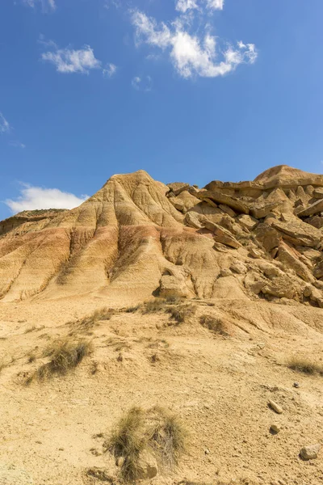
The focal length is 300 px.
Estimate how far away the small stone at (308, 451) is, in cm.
493.0
